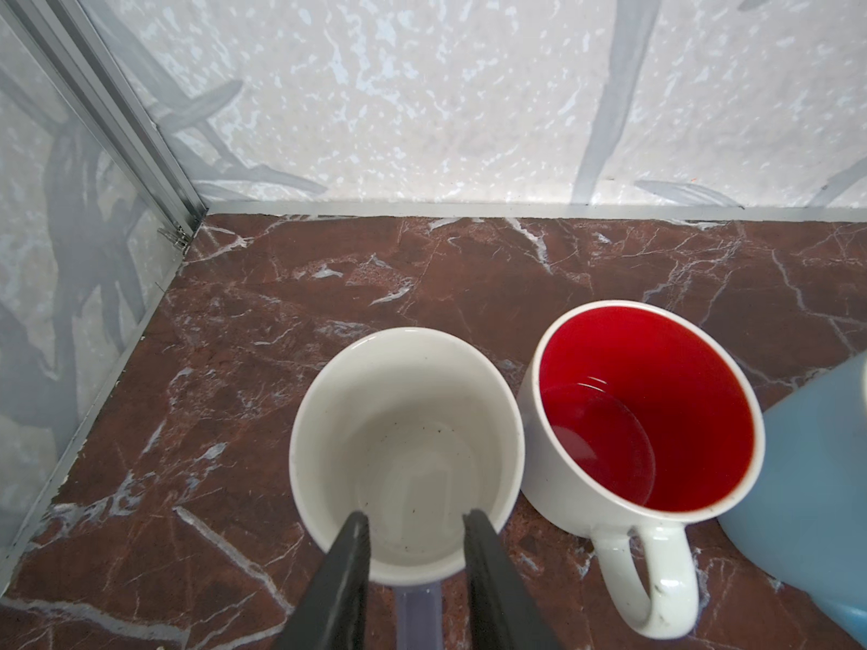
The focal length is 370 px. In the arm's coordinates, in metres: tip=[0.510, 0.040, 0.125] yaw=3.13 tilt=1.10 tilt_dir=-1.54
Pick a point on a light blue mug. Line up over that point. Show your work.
Light blue mug: at (836, 520)
Spot straight below the gripper: (420, 549)
Error right in the image ≈ 0.140 m
Error up in the image ≈ 0.007 m
Image right, in the arm's axes = (cos(yaw), sin(yaw)) = (cos(3.13), sin(3.13)) = (-1.000, 0.012)
Image up, in the arm's axes = (-sin(yaw), cos(yaw)) = (-0.012, -1.000)
Move = error right · image right + error up · image up = 0.140 · (-1.000, 0.012) + 0.007 · (-0.012, -1.000) = (-0.140, -0.005) m
New position = tip + move = (0.510, 0.040) + (-0.140, -0.005) = (0.370, 0.035) m
Distance to move = √((-0.140)² + (-0.005)²) = 0.140 m
Lined up already (within 0.02 m)? 0.140 ≥ 0.02, so no
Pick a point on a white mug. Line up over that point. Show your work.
White mug: at (644, 396)
Spot straight below the gripper: (420, 549)
Error right in the image ≈ 0.113 m
Error up in the image ≈ 0.066 m
Image right, in the arm's axes = (cos(yaw), sin(yaw)) = (cos(3.13), sin(3.13)) = (-1.000, 0.012)
Image up, in the arm's axes = (-sin(yaw), cos(yaw)) = (-0.012, -1.000)
Move = error right · image right + error up · image up = 0.113 · (-1.000, 0.012) + 0.066 · (-0.012, -1.000) = (-0.114, -0.065) m
New position = tip + move = (0.510, 0.040) + (-0.114, -0.065) = (0.396, -0.025) m
Distance to move = √((-0.114)² + (-0.065)²) = 0.131 m
Lined up already (within 0.02 m)? 0.131 ≥ 0.02, so no
